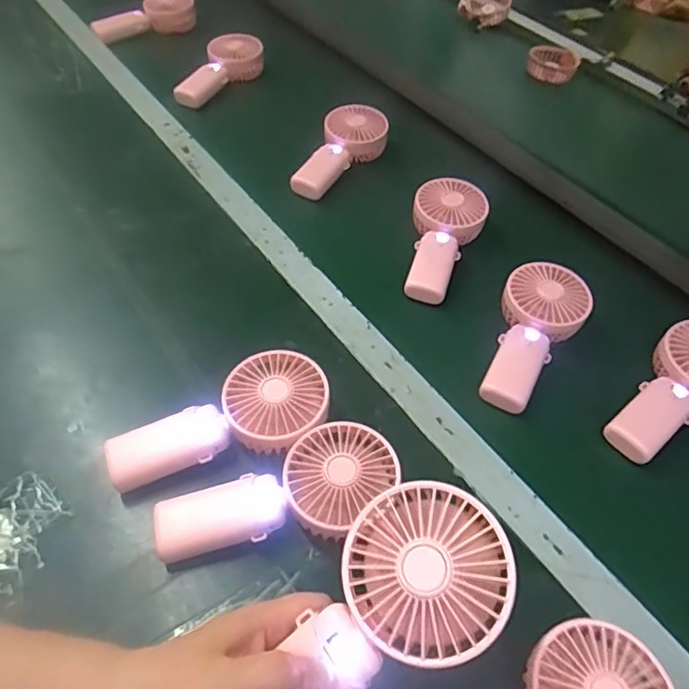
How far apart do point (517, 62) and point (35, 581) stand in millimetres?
1204

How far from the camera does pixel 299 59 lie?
1.027m

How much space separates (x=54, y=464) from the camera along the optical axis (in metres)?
0.450

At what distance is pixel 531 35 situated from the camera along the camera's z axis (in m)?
1.080

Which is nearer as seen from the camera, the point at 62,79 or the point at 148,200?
the point at 148,200

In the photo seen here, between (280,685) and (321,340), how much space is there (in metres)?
0.331

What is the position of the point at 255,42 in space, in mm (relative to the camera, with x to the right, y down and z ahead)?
(-140, -475, 865)

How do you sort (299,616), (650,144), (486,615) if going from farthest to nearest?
(650,144) > (299,616) > (486,615)

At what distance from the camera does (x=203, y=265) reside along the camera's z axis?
24.18 inches

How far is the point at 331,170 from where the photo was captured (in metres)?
0.721

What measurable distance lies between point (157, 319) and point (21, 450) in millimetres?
178

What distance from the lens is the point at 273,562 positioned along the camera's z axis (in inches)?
16.25

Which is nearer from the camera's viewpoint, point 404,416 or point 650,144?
point 404,416

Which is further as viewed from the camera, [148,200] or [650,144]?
[650,144]

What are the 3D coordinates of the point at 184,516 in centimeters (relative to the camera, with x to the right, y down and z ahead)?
(-11.9, 12.7, 40.8)

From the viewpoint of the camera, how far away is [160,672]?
274 millimetres

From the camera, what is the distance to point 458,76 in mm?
1235

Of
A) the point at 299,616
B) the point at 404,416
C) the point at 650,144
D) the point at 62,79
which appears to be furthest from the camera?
the point at 650,144

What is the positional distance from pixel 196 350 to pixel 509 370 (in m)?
0.309

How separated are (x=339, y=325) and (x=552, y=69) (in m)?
0.712

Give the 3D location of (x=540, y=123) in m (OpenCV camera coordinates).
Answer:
(0.418, -0.472, 1.176)

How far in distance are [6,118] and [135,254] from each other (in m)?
0.389

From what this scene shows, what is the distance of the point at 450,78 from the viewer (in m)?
1.250
